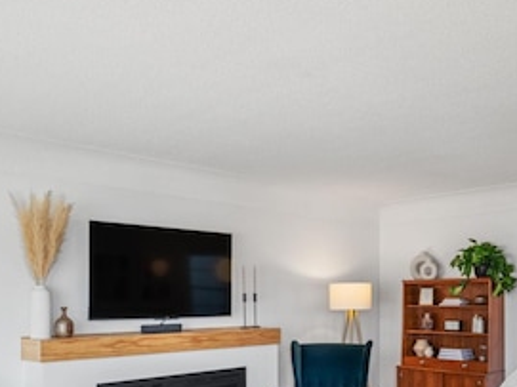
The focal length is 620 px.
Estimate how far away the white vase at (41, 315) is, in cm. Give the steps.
Opposite edges: (40, 284), (40, 340)
True size ≈ 35.6 cm
Size in pixels = 340 - 284 = 56 px
Distance from the camera = focal length · true size / size in pixels = 620 · 35.6 / 56 = 394.1 cm
